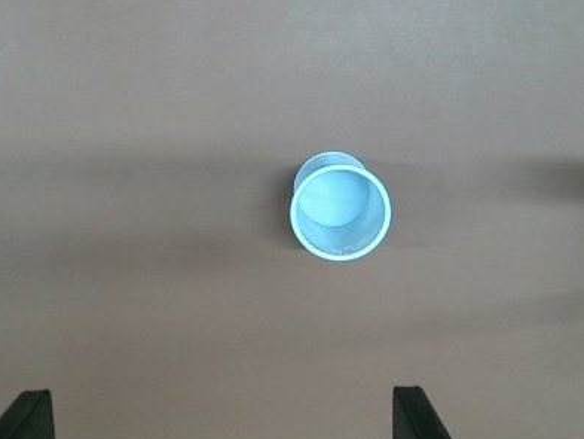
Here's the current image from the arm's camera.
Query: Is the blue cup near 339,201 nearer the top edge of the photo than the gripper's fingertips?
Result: yep
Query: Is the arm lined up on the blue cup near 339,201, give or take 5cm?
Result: nope
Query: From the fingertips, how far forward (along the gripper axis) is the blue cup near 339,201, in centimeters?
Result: 43.9cm
